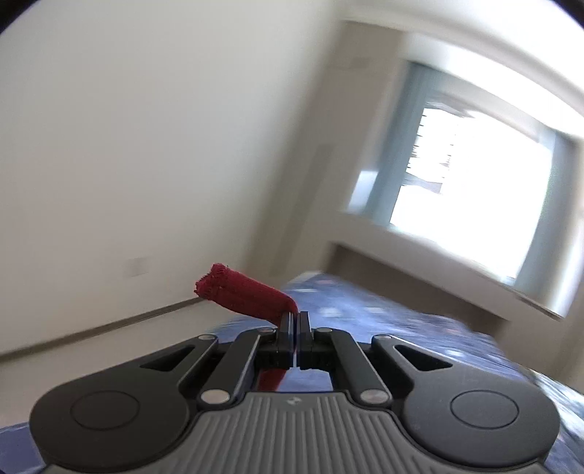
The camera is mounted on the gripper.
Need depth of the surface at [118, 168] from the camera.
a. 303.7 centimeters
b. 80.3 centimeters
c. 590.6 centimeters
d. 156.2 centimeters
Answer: b.
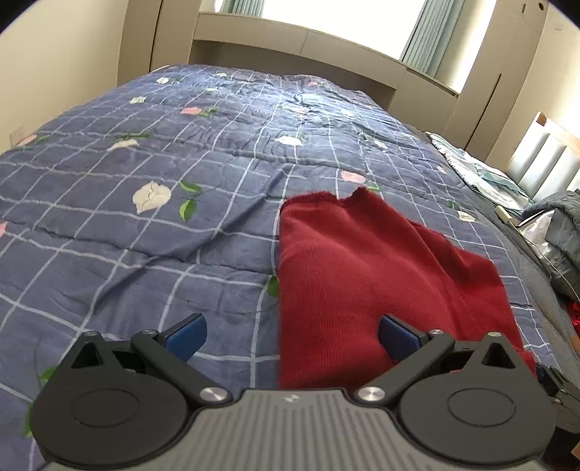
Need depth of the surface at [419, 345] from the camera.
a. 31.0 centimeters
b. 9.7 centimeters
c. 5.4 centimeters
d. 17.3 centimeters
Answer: b.
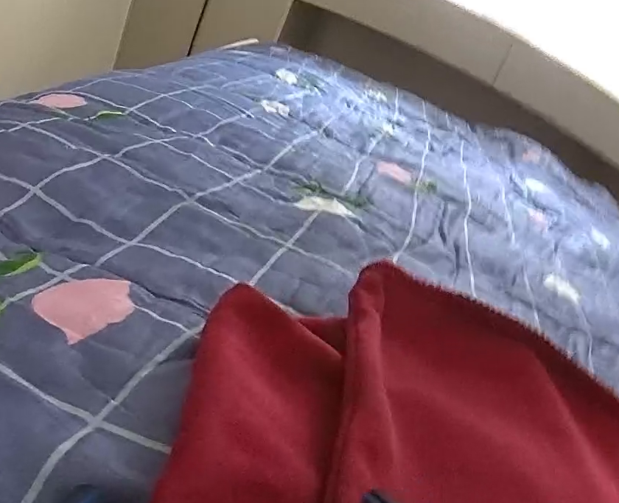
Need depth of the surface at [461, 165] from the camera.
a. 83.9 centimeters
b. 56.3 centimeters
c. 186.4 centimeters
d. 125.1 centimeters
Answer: a.
